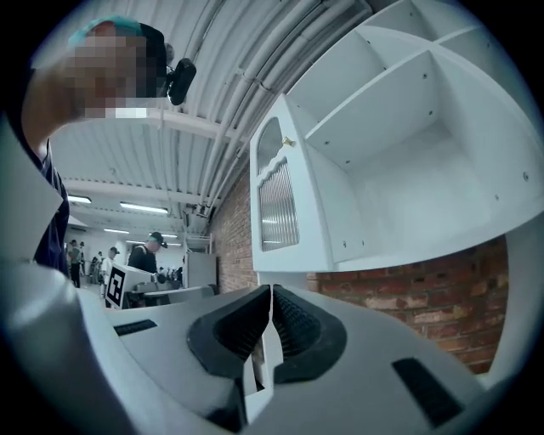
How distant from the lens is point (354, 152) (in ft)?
1.106

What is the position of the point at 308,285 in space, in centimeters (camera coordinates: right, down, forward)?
(18.6, 32.9, 60.4)

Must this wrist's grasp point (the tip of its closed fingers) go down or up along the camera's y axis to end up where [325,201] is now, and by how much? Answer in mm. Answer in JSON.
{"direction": "up", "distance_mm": 93}

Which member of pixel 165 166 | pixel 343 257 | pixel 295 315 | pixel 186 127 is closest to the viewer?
pixel 295 315

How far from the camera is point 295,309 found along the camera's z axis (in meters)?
0.076

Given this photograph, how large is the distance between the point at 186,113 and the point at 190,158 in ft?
2.576

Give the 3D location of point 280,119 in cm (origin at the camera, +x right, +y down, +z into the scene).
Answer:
(2.9, -35.4, 37.8)

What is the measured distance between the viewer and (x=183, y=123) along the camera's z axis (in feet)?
3.435

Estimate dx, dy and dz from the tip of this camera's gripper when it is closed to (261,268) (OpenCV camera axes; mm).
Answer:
(-29, 101, 290)

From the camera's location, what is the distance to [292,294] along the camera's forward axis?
9.1 cm

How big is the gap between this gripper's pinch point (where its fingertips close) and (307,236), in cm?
16.1

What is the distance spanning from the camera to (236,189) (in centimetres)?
178.7

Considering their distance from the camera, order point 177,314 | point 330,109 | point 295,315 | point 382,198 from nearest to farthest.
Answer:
point 177,314
point 295,315
point 382,198
point 330,109

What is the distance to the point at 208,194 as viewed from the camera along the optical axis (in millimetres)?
2296

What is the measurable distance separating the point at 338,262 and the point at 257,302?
0.189 metres

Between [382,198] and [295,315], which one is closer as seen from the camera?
[295,315]

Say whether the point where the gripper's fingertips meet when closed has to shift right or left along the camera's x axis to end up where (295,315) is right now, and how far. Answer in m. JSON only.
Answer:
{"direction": "right", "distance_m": 0.023}

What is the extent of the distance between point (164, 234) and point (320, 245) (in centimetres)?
469.3

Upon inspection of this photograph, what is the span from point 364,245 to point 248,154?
61.18 inches

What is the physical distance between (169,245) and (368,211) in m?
4.748

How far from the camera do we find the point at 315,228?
231 millimetres

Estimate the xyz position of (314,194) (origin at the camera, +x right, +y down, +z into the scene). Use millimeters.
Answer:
(82, -51, 244)

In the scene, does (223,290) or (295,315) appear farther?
(223,290)

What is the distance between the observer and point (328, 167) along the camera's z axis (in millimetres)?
331

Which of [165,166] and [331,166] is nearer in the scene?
[331,166]

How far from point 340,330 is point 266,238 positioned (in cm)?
35.9

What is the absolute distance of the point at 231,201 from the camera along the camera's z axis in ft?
6.337
